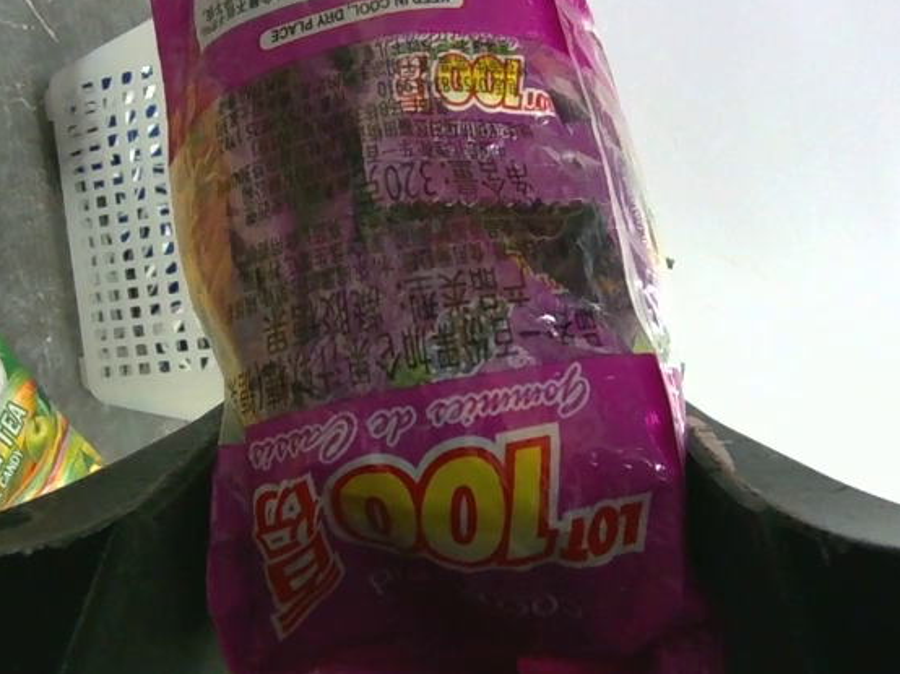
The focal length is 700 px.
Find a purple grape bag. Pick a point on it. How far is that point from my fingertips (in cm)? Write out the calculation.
Where the fingertips would meet: at (453, 384), depth ≈ 14.9 cm
Purple grape bag: at (415, 224), depth ≈ 9.2 cm
Forward = object depth − fingertip depth = 9.2 − 14.9 = -5.7 cm
Right of the fingertips ≈ -0.4 cm
Down from the fingertips ≈ -2.8 cm
Distance = √(forward² + right² + down²) = √((-5.7)² + (-0.4)² + (-2.8)²) = 6.4 cm
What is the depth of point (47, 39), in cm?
40.6
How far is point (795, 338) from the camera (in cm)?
77.9
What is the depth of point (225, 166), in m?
0.100
